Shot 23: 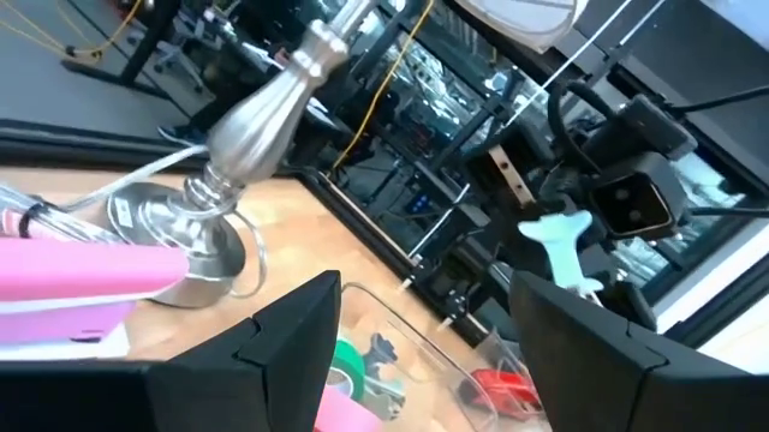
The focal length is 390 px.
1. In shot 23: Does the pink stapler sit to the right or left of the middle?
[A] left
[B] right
A
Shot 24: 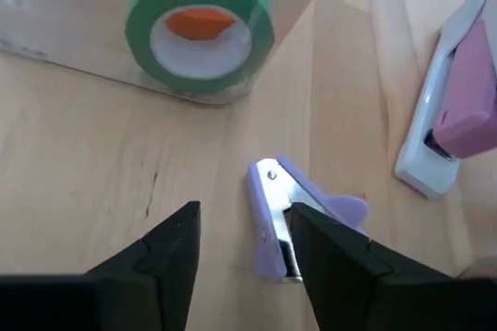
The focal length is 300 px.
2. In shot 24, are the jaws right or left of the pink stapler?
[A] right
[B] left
B
